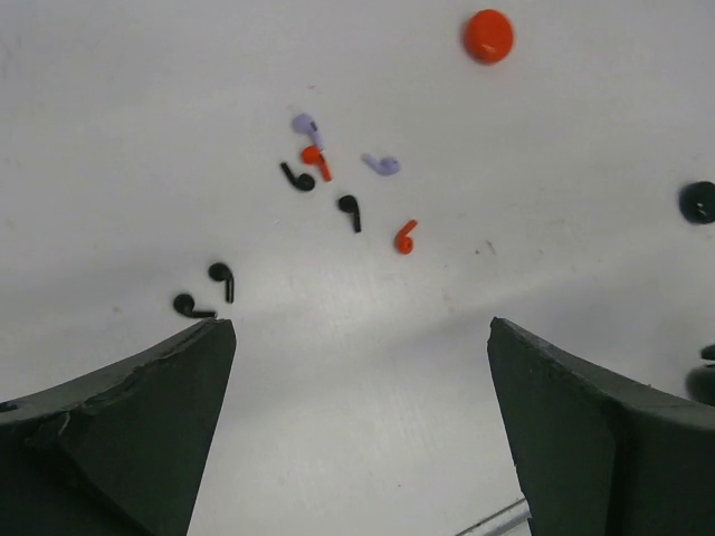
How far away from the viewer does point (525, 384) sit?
112mm

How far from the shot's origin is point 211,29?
13.78 inches

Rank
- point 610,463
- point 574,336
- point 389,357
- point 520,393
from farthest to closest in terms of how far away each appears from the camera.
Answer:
point 574,336
point 389,357
point 520,393
point 610,463

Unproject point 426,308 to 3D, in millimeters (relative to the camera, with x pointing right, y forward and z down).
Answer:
(60, 388, 32)

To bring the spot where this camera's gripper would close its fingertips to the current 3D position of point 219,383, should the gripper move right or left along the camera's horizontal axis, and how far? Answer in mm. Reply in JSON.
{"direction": "left", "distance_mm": 43}

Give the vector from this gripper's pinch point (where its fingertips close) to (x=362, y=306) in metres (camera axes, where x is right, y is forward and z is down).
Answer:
(0.004, 0.222, 0.011)

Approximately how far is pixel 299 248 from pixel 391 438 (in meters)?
0.178

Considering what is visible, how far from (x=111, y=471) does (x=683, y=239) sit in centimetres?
58.4

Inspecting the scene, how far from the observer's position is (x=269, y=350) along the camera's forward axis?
1.134ft

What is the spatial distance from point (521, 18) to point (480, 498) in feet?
1.539

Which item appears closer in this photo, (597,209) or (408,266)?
(408,266)

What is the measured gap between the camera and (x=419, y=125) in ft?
1.310

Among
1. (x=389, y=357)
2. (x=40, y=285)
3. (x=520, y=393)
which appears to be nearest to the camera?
(x=520, y=393)

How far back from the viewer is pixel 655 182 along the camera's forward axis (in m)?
0.481

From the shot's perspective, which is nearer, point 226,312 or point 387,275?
point 226,312

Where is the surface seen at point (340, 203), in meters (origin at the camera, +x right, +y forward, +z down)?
(-0.015, 0.367, -0.057)

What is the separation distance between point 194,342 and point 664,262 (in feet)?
1.719

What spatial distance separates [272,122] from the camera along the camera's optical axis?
0.359m

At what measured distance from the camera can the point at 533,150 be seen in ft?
1.428

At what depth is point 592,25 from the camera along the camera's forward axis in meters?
0.470

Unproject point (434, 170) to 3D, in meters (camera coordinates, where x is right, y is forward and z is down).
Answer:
(0.069, 0.400, -0.093)

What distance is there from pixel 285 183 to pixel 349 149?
0.065 m

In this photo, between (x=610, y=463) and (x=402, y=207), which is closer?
(x=610, y=463)

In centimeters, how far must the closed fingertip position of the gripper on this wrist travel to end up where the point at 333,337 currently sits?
21.6

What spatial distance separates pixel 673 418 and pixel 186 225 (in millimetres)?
328

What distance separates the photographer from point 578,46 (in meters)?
0.463

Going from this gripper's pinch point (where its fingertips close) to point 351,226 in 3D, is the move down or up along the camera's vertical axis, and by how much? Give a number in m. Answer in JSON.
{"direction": "up", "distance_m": 0.057}
